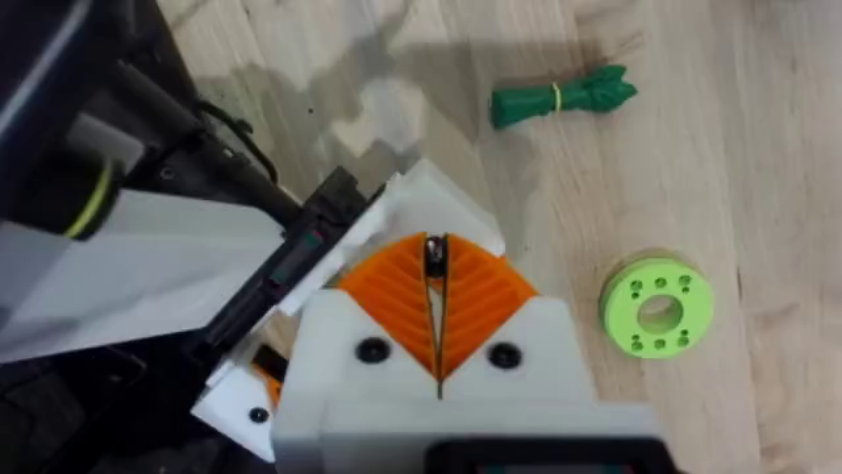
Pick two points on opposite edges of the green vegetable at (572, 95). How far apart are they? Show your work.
Actual size: about 9.8 cm
Edge pixels: (490, 113), (630, 83)
Size in the image = sqrt((630 - 490)^2 + (113 - 83)^2) = 143 px
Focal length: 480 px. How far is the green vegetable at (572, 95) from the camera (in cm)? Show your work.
Distance = focal length * actual size / size in the image = 480 * 9.8 / 143 = 32.9 cm
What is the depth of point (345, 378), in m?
0.119
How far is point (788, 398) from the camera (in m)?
0.444
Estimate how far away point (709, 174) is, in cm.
38.2
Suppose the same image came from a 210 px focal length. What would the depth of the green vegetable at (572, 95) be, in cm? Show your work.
Distance = focal length * actual size / size in the image = 210 * 9.8 / 143 = 14.4 cm
